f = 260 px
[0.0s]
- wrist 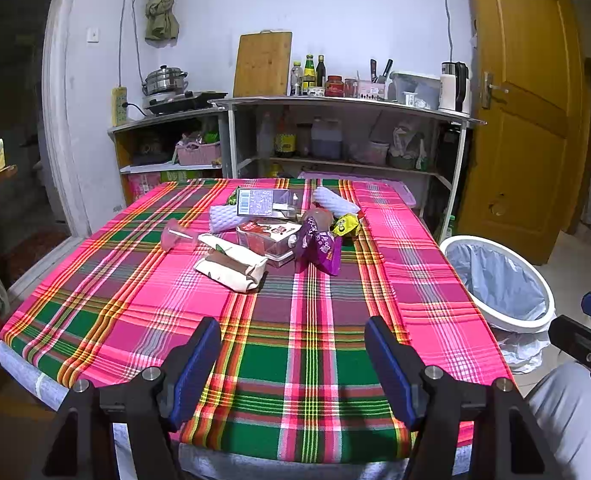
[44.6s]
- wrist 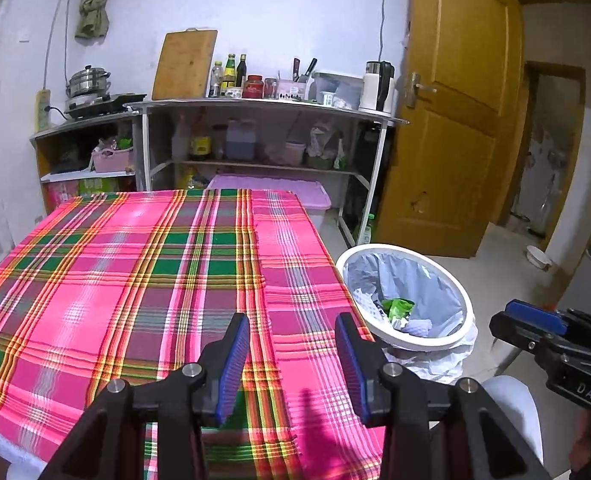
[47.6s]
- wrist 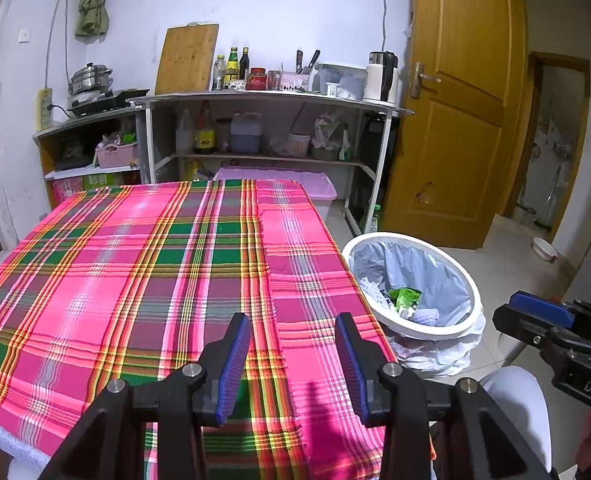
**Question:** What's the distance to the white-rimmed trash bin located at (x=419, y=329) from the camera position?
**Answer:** approx. 27.9cm

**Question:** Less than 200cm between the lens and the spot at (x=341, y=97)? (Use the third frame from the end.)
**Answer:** yes

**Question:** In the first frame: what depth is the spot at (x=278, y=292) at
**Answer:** approx. 27.0cm

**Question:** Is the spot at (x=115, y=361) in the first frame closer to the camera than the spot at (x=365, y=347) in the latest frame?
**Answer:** no

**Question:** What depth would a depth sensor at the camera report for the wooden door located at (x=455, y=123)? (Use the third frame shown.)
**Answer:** approx. 106.7cm

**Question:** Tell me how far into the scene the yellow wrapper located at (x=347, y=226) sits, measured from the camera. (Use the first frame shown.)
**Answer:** approx. 35.0cm

